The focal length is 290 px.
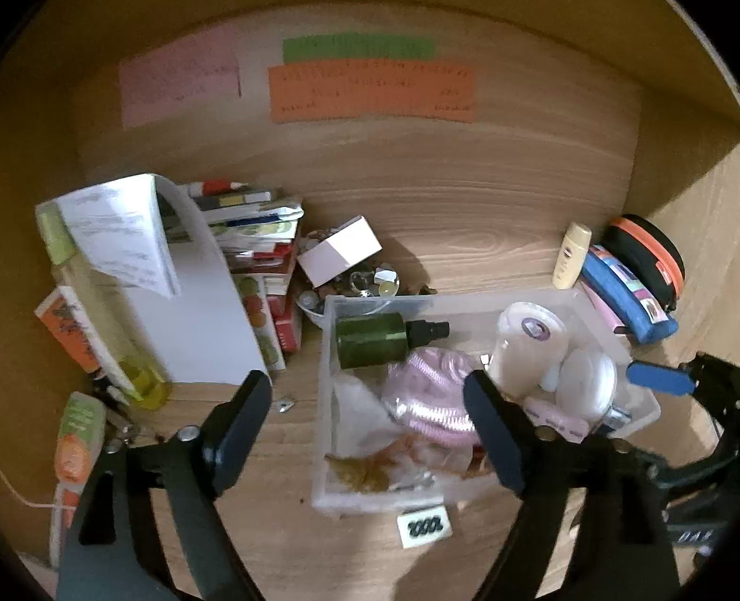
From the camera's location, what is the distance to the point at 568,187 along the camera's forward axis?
310 mm

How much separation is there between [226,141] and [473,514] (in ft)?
1.284

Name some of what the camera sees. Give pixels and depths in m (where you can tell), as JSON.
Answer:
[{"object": "white box", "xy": [341, 249], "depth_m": 0.253}, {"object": "yellow bottle", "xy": [101, 322]}, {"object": "clear plastic bin", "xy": [595, 321]}, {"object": "pink net pouch", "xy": [428, 394]}, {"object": "white tub", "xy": [529, 346], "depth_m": 0.201}, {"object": "green spray bottle", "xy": [372, 339], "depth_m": 0.216}]

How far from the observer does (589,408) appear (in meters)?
0.168

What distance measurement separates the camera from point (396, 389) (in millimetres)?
169

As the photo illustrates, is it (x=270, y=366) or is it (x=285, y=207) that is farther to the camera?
(x=270, y=366)

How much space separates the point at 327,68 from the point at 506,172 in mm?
230

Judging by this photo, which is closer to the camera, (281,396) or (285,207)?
(285,207)

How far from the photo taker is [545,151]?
279mm

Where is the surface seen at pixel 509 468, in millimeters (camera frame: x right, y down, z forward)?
(40, 48, 66)

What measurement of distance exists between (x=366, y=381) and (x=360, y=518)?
0.103 m

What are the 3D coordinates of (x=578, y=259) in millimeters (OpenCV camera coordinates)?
(283, -54, 319)

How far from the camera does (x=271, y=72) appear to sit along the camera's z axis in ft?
0.660

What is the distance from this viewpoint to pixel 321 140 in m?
0.255

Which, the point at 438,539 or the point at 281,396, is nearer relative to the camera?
the point at 438,539

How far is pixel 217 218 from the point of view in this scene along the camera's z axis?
0.683ft

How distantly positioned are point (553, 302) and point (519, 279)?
0.476 ft

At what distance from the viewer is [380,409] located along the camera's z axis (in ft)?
0.565
